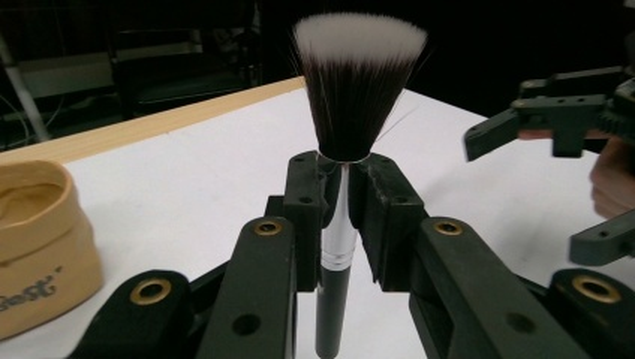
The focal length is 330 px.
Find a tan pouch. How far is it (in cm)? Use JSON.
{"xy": [36, 240], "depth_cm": 16.9}
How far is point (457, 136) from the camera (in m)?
0.452
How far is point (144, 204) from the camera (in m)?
0.289
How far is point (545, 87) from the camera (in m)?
0.239
